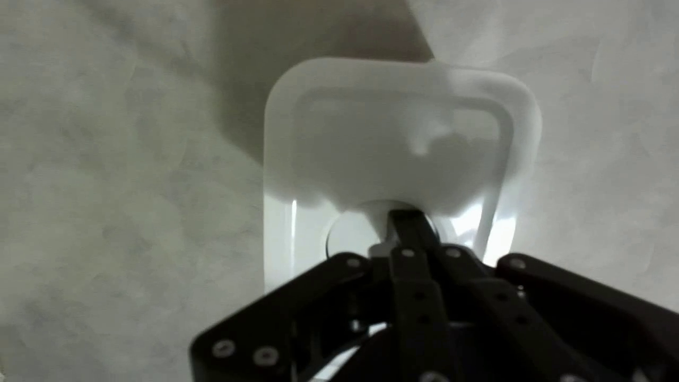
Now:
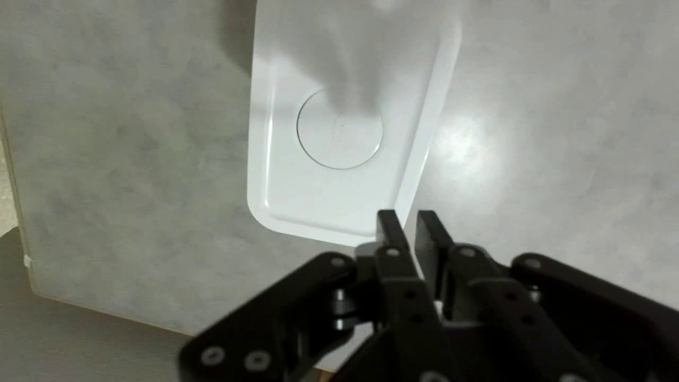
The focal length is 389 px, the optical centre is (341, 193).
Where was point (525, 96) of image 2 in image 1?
[570, 172]
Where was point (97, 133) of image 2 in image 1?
[80, 237]
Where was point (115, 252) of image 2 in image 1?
[103, 364]
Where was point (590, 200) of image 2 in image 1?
[650, 280]
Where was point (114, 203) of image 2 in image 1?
[101, 310]
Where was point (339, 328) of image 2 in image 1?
on the gripper
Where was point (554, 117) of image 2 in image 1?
[604, 193]
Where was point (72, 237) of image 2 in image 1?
[53, 349]
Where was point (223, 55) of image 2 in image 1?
[223, 147]
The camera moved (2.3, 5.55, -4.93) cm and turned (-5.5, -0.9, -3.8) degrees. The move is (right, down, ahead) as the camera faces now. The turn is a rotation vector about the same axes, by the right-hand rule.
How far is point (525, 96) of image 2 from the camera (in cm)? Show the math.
Same point in image 1: (570, 172)
Lens distortion: small
Without the rotation = (570, 172) rotated by (5.5, 0.9, 3.8) degrees = (582, 150)
Shift in x = 582 − 525 = 57 px
Pixels from centre = 582 − 341 = 241 px
Depth = (focal length × move right − pixels from centre × move ahead) ÷ shift = (389 × 2.3 − 241 × (-4.93)) ÷ 57 = (894.7 − (-1188.13)) ÷ 57 = 2082.83 ÷ 57 = 36.5 cm
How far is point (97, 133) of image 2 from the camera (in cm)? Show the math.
Same point in image 1: (80, 237)
Lens distortion: small
Without the rotation = (80, 237) rotated by (5.5, 0.9, 3.8) degrees = (89, 182)
Shift in y = 182 − 133 = 49 px
Pixels from centre = 182 − 193 = -11 px
Depth = (focal length × move down − pixels from centre × move ahead) ÷ shift = (389 × 5.55 − (-11) × (-4.93)) ÷ 49 = (2158.95 − 54.23) ÷ 49 = 2104.72 ÷ 49 = 43.0 cm
